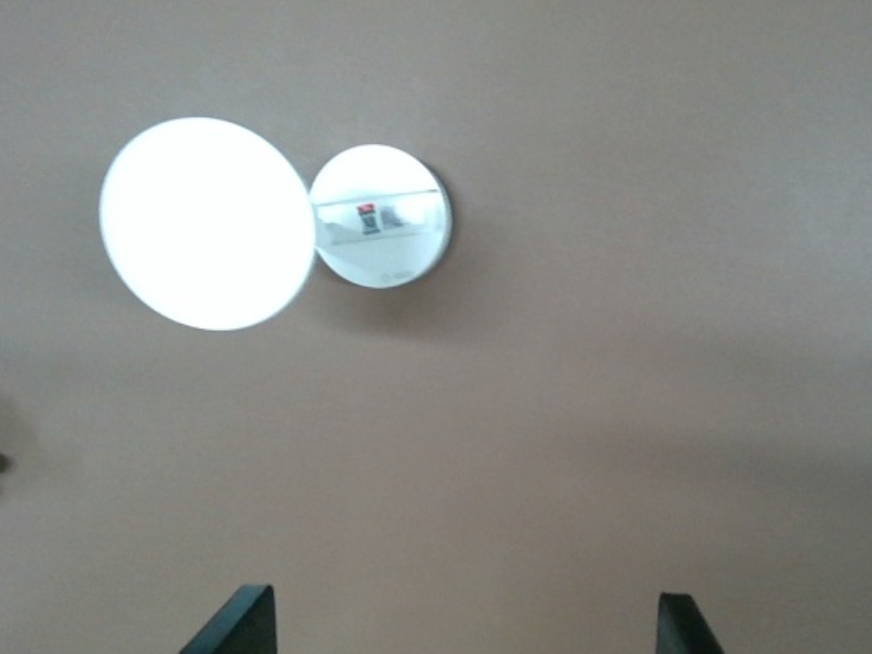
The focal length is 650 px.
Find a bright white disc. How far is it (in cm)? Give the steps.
Position in the image: (207, 210)
Opposite edges: (128, 145), (285, 302)
Span in pixels = sqrt((285 - 128)^2 + (302 - 145)^2) = 222 px
True span: about 11.6 cm
Depth = focal length * true span / span in pixels = 650 * 11.6 / 222 = 34.0 cm
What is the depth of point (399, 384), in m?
0.610
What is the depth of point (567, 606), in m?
0.654
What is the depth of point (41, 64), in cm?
55.7
